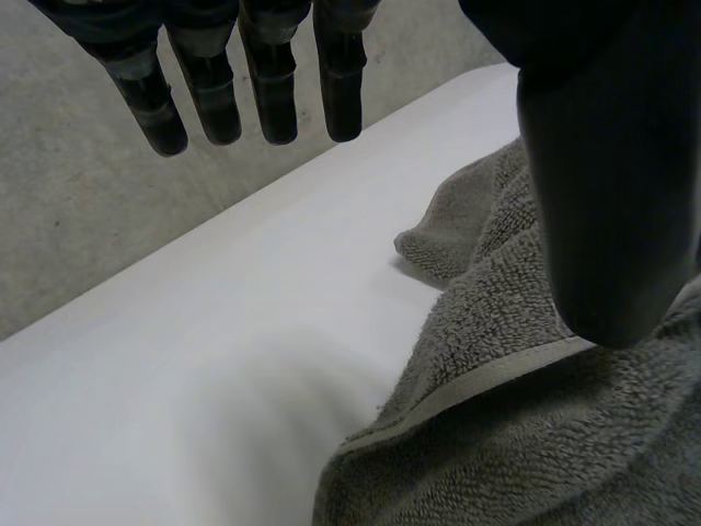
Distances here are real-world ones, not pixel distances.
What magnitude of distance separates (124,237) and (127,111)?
0.18 m

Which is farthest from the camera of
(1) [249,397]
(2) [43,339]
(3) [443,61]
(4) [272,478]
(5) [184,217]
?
(3) [443,61]

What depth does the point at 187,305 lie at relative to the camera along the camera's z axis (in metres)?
0.45

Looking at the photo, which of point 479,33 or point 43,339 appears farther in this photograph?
point 479,33

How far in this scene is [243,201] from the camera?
28.07 inches

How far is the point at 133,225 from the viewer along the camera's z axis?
2.084ft

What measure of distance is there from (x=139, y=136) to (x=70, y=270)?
21.3 cm

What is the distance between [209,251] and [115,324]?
0.15m

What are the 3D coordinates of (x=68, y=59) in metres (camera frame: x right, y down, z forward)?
(-0.366, -0.268, 0.551)

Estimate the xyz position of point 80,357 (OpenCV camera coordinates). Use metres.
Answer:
(-0.275, 0.093, 0.433)

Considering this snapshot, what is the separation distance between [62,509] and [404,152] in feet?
1.84

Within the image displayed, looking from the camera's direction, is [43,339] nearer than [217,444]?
No

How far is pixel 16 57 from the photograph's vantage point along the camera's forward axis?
52.2 centimetres

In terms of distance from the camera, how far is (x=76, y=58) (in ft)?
1.82

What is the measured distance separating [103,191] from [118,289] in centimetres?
14.7

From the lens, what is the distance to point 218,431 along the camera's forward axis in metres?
0.27

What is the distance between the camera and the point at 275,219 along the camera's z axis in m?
0.58

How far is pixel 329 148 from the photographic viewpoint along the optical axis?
80.5 cm

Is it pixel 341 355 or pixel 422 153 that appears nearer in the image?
pixel 341 355

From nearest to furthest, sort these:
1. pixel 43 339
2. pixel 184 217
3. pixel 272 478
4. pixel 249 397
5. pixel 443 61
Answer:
pixel 272 478
pixel 249 397
pixel 43 339
pixel 184 217
pixel 443 61

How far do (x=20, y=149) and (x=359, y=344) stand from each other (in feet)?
1.74

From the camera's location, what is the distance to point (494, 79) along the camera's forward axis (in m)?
0.84

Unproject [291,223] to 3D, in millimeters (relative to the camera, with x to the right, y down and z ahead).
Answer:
(-76, -56, 547)
